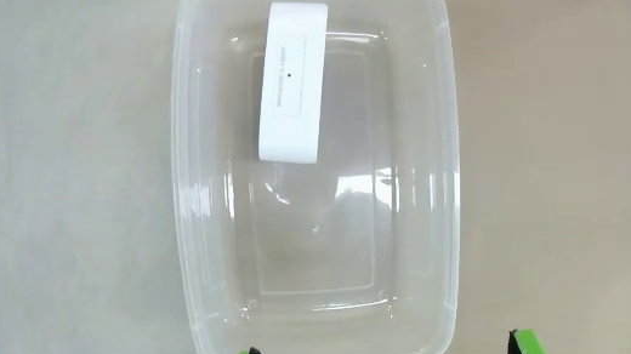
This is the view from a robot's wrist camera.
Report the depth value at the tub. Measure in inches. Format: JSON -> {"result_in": 13.3}
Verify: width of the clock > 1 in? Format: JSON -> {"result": true}
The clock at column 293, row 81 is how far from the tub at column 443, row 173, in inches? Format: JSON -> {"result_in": 5.4}
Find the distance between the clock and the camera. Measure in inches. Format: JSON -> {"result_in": 12.9}
